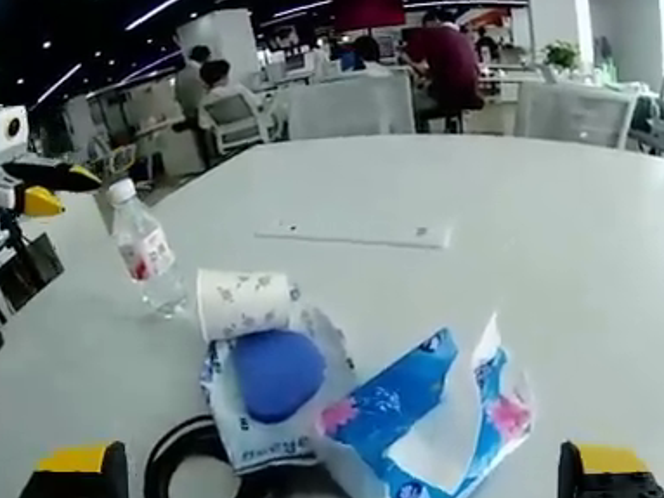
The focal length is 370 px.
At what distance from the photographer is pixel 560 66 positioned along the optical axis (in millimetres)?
2449

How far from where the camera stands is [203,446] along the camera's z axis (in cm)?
26.1

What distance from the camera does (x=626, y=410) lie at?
0.208 metres

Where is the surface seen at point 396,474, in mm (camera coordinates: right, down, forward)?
(34, 117, 163)

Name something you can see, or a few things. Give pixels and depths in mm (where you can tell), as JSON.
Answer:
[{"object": "black cable coil", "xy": [191, 486]}, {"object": "flat white strip", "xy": [356, 233], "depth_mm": 537}, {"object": "white-and-blue packet", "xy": [252, 425], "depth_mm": 254}, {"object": "clear plastic bottle", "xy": [144, 252]}, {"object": "torn blue patterned wrapper", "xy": [434, 434], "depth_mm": 174}, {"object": "white paper roll", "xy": [245, 302], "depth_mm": 324}]

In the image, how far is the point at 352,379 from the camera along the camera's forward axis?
0.288 meters

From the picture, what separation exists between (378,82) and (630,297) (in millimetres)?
1111

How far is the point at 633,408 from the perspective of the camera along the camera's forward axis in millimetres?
207

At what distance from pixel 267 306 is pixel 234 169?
2.566 ft

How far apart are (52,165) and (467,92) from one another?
2.541 m

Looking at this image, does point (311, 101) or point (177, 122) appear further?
point (177, 122)

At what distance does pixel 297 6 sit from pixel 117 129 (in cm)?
344.2

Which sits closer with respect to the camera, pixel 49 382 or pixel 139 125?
pixel 49 382

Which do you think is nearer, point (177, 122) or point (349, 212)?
point (349, 212)

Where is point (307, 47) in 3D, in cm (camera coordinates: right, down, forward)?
(-23.0, -194.8, 314.6)

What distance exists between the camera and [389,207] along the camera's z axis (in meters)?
0.601

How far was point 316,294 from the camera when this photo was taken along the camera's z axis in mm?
427

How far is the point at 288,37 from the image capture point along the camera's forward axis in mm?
3136
